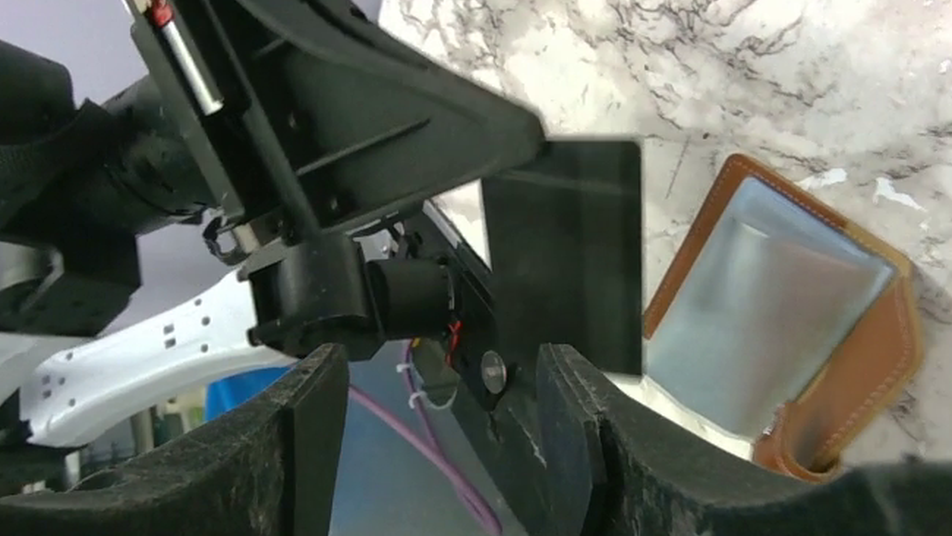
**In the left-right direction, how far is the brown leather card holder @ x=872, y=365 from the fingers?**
Right: 137 mm

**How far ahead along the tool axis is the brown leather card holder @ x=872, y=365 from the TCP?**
About 27 mm

